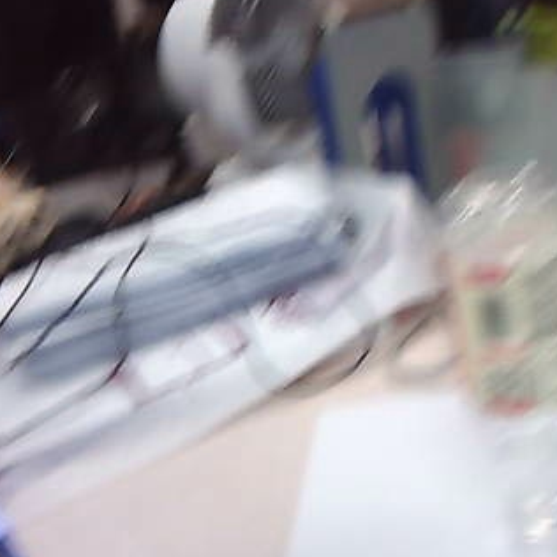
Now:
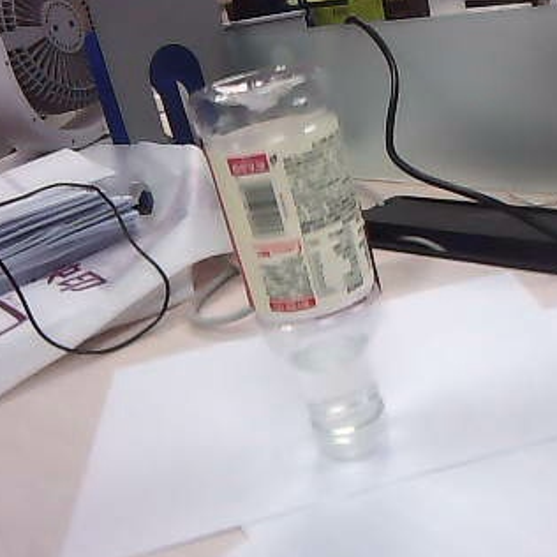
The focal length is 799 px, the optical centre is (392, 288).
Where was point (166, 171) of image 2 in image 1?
[375, 203]
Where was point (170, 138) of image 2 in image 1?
[379, 165]
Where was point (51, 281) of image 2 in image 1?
[269, 307]
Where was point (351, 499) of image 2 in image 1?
out of view
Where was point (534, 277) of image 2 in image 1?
out of view
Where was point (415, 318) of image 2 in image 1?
out of view
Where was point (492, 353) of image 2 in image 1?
out of view
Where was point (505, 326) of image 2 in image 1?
out of view
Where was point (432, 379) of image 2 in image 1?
out of view
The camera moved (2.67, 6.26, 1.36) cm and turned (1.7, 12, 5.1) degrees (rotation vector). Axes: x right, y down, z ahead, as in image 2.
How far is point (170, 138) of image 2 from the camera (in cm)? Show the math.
Same point in image 1: (379, 165)
Lens distortion: small
Without the rotation = (379, 165) rotated by (-1.7, -12, -5.1) degrees = (199, 195)
Disparity in y = 195 - 138 = 57 px
Pixels from centre = 195 - 288 = -93 px
Depth = (focal length * move down - pixels from centre * move ahead) / disparity = (799 * 6.26 - (-93) * 1.36) / 57 = (5001.74 - (-126.48)) / 57 = 5128.22 / 57 = 90.0 cm
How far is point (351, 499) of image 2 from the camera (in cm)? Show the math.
Same point in image 1: out of view, so can't triangulate
Depth by eye ≈ 39.9 cm
